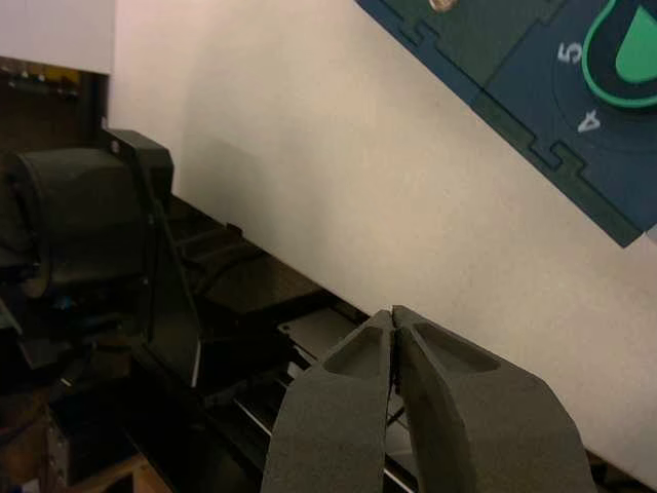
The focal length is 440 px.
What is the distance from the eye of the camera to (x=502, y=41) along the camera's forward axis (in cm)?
20.2

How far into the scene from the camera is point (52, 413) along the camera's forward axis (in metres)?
0.412

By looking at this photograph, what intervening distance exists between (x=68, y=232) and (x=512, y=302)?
343 millimetres

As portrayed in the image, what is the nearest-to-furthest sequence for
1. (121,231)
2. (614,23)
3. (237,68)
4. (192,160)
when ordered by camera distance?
(614,23) < (121,231) < (237,68) < (192,160)

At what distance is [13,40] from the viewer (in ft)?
1.951

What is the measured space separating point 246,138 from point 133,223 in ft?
0.502

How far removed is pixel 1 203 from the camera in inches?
14.42

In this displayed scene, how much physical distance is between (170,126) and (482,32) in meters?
0.463

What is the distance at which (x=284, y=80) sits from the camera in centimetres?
42.7

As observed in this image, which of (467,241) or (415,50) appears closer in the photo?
(415,50)

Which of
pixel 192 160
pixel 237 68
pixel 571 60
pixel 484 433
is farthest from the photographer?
pixel 192 160

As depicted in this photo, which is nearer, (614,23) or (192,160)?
(614,23)

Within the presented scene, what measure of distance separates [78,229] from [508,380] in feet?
1.204

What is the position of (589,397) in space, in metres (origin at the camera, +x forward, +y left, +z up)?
(0.274, -0.174, -0.101)

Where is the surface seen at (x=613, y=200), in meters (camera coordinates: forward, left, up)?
(0.178, -0.124, 0.020)

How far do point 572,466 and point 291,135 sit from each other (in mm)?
399

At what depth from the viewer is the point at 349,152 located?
385mm

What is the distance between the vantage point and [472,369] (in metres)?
0.088

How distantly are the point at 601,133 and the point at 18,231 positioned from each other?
0.405 m

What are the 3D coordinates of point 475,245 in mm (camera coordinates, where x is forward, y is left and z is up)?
(316, -110, 0)

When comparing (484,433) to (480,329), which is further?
(480,329)

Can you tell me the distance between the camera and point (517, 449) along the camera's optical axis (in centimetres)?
6.8

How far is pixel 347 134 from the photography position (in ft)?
1.259
